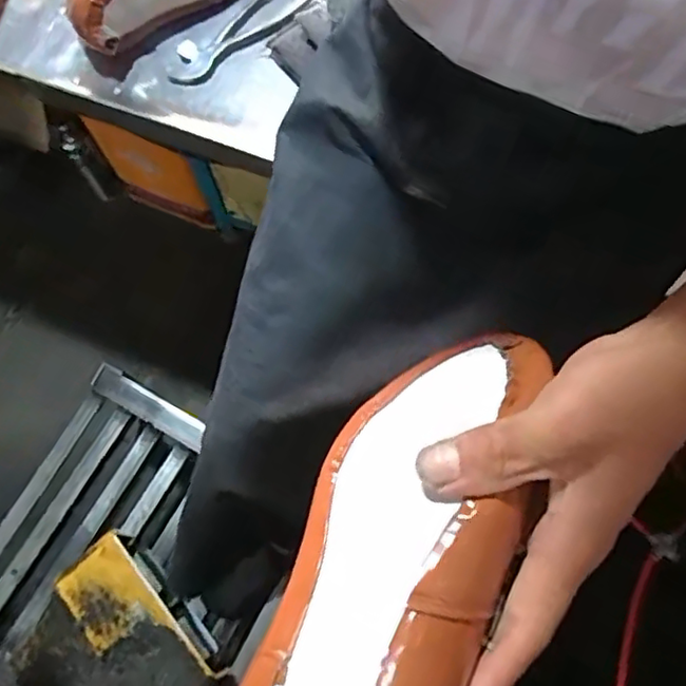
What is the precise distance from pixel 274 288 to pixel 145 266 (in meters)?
0.96

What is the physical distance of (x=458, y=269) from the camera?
0.48 meters

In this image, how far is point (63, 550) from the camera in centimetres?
100.8

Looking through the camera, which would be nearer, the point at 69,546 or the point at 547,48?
the point at 547,48

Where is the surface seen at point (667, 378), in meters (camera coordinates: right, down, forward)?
(0.134, 0.014, 0.274)

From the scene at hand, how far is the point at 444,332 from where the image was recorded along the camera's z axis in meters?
0.48

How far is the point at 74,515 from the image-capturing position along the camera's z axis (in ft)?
3.40

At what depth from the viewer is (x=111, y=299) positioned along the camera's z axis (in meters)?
1.35

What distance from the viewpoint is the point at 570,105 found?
40.7 centimetres

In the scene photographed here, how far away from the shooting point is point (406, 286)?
0.49 m

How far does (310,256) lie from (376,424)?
0.677ft

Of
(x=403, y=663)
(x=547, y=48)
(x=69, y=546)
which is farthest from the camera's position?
(x=69, y=546)

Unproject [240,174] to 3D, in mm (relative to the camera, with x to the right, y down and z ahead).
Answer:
(-183, -301, 1137)

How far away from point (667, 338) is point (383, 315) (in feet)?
0.76

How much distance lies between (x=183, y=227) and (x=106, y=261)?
0.18 meters

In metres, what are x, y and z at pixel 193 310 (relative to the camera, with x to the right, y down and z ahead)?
(-0.324, -0.072, 1.411)

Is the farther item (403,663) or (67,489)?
(67,489)

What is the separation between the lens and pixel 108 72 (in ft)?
2.27

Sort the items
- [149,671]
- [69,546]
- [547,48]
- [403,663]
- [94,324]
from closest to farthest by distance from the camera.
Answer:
1. [403,663]
2. [547,48]
3. [149,671]
4. [69,546]
5. [94,324]

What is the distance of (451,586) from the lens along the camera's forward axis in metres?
0.28

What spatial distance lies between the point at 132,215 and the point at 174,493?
633mm

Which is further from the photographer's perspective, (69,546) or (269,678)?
(69,546)

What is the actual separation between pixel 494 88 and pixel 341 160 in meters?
0.12
